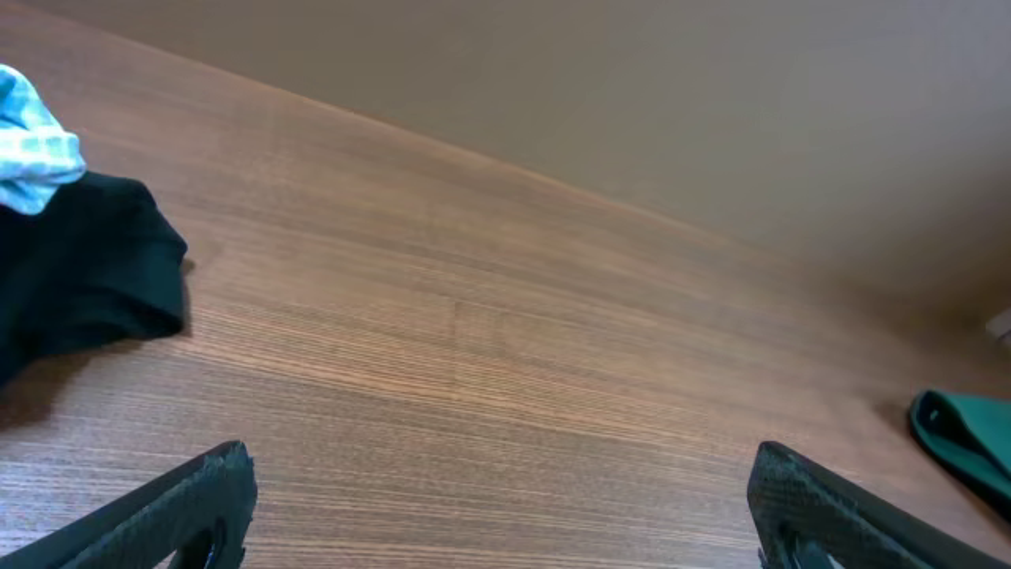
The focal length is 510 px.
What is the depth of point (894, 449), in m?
0.462
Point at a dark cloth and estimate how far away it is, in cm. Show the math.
Location: (92, 253)
Opposite edges: (57, 191), (102, 344)
Size in pixels = √((102 - 57)² + (344 - 191)²) = 159 px
Physical size ≈ 7.5 cm
Depth = focal length · physical size / size in pixels = 510 · 7.5 / 159 = 24.1 cm
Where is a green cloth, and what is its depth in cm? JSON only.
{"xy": [959, 424], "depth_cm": 46.6}
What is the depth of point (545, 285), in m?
0.451
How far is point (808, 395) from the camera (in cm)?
47.7
